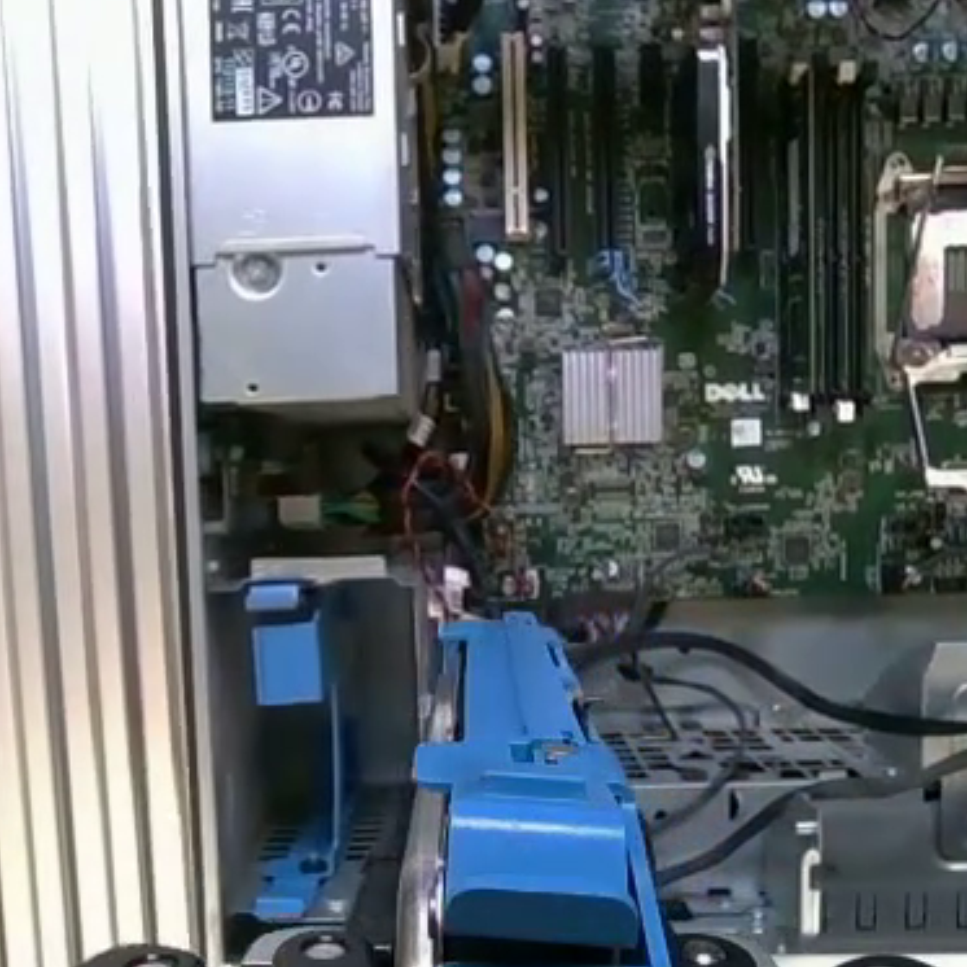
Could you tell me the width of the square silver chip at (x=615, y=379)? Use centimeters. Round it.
4 cm.
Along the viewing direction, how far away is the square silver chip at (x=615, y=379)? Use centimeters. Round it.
45 cm.
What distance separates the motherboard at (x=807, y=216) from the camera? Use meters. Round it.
0.45 m.
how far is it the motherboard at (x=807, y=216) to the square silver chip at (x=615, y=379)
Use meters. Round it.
0.11 m.
